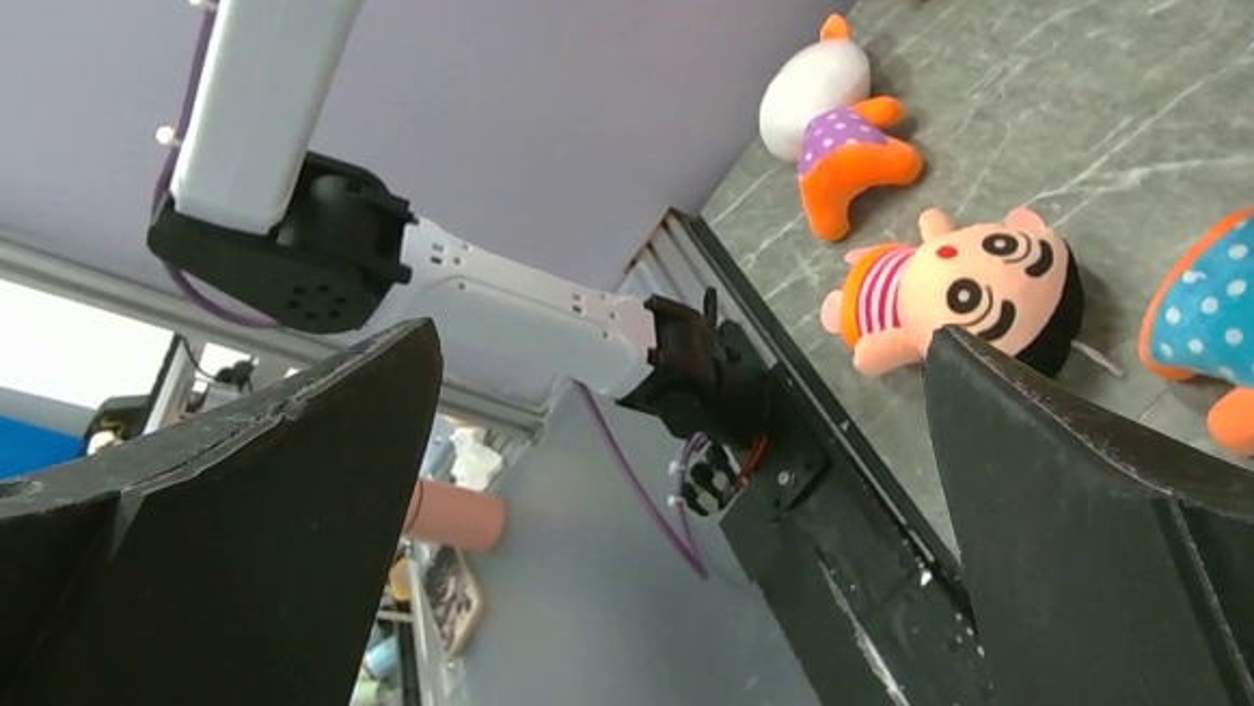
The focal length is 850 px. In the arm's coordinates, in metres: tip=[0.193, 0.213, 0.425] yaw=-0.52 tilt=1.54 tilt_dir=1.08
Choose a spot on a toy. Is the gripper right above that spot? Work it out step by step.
Toy: pixel (996, 281)
Spot straight below the gripper: right of the picture
Gap right in the picture: about -0.090 m
Gap up in the picture: about 0.210 m
Picture right, in the arm's axes = (cos(yaw), sin(yaw)) = (cos(-0.52), sin(-0.52)) = (0.868, -0.497)
Picture up, in the arm's axes = (-sin(yaw), cos(yaw)) = (0.497, 0.868)
Move = gap right * picture right + gap up * picture up = -0.090 * (0.868, -0.497) + 0.210 * (0.497, 0.868) = (0.026, 0.227) m
Goal = tip + move = (0.193, 0.213) + (0.026, 0.227) = (0.219, 0.440) m
Distance to move = sqrt(0.026^2 + 0.227^2) = 0.228 m
Lined up (within 0.02 m)? 0.228 >= 0.02, so no
